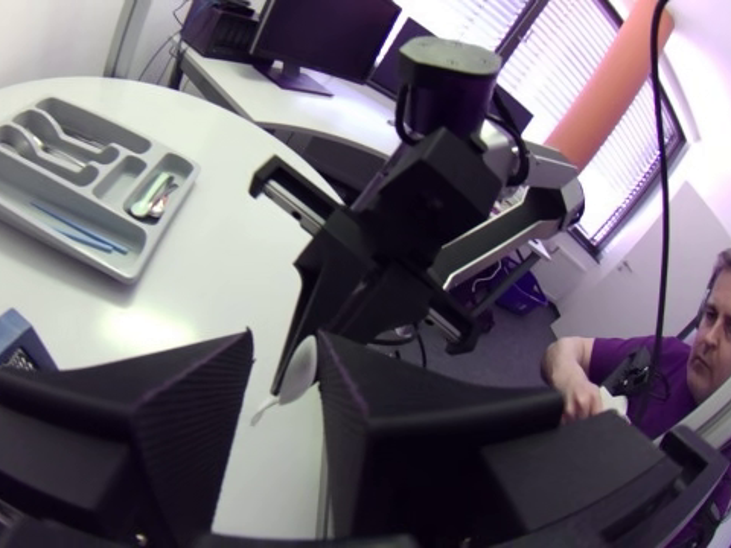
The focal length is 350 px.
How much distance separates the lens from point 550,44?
1921 millimetres

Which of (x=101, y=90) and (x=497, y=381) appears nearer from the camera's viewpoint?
(x=101, y=90)

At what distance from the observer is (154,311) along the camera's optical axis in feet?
1.149

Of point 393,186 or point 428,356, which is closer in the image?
point 393,186

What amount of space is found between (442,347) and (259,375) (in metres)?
1.608

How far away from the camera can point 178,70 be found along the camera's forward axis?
1.098 metres

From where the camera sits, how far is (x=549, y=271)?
3.106 metres

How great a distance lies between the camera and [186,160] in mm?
505

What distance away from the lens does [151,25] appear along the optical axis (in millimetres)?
859

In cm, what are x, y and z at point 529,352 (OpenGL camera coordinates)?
(130.8, -62.3, -246.7)

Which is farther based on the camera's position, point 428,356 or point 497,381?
point 497,381

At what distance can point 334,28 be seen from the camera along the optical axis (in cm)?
108.7

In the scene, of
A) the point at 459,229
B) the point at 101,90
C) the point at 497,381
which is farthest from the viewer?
the point at 497,381

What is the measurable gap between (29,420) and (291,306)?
1.506 feet

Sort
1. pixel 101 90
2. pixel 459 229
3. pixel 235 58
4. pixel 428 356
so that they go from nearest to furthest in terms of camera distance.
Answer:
pixel 459 229, pixel 101 90, pixel 235 58, pixel 428 356

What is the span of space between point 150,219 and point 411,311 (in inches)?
16.40

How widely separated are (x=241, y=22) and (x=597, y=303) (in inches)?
142.44

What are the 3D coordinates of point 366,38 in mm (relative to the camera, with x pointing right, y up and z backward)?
(45, 1010, -1249)

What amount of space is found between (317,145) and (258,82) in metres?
1.125

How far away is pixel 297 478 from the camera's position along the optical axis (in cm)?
32.9

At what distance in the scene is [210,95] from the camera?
96.2cm

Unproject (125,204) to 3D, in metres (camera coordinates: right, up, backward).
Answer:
(-0.319, 0.090, -0.375)

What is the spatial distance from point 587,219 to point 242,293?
3.648 m
